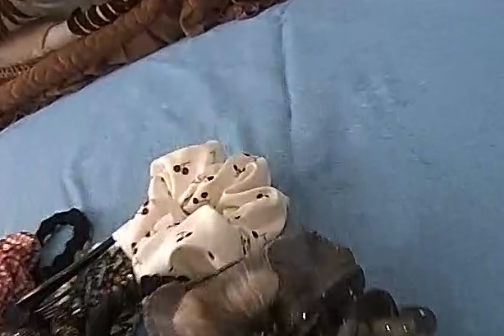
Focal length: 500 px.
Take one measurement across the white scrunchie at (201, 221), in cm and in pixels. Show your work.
Physical size ≈ 7.8 cm
Opposite edges: (123, 250), (268, 171)
Apparent size = √((268 − 123)² + (250 − 171)²) = 165 px
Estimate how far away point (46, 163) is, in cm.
38.6
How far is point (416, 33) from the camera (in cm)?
31.6
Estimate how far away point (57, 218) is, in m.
0.31
